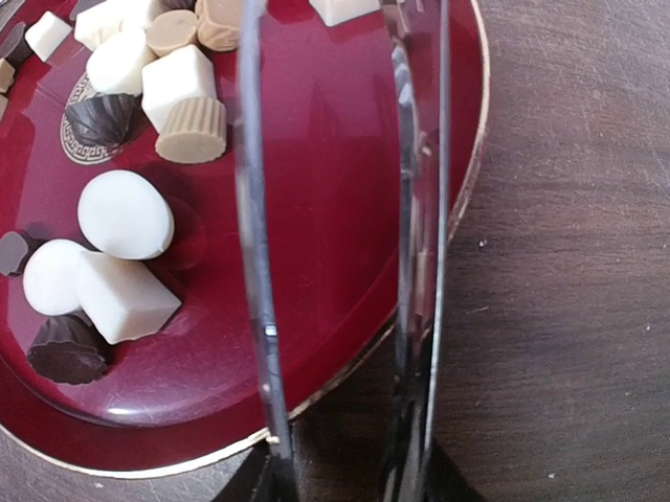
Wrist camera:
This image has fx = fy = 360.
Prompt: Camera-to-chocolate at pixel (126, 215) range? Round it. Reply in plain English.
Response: The chocolate at pixel (126, 215) sits 0.10 m from the camera.

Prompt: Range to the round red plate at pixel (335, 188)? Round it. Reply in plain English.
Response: The depth of the round red plate at pixel (335, 188) is 0.11 m.

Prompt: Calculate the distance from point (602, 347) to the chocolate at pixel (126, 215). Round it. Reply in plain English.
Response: From point (602, 347) to the chocolate at pixel (126, 215) it is 0.16 m.

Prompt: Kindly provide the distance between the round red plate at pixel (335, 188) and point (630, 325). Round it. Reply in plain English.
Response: The actual distance between the round red plate at pixel (335, 188) and point (630, 325) is close to 0.12 m.

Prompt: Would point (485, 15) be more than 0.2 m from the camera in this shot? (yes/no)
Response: no

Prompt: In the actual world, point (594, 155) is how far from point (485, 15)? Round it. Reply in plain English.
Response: Measured in 3D, the distance from point (594, 155) to point (485, 15) is 0.07 m.

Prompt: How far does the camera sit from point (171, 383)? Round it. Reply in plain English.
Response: Point (171, 383) appears at a camera distance of 0.10 m.

